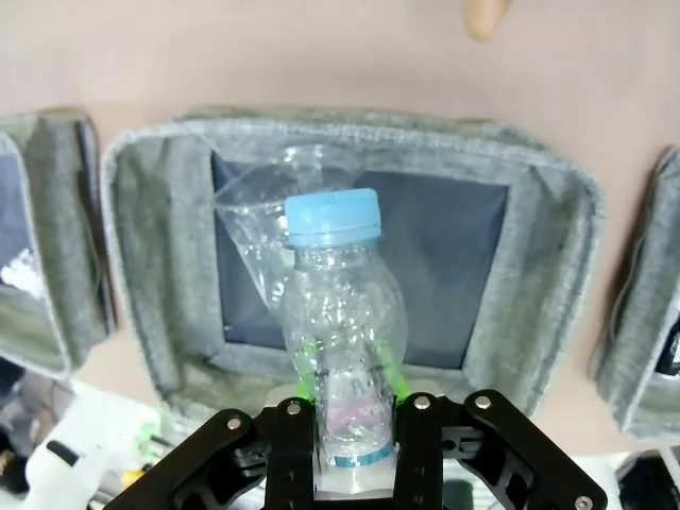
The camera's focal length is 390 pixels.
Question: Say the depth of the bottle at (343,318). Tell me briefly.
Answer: About 10.6 cm from the camera.

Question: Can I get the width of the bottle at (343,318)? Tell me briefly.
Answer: Roughly 3.6 cm.

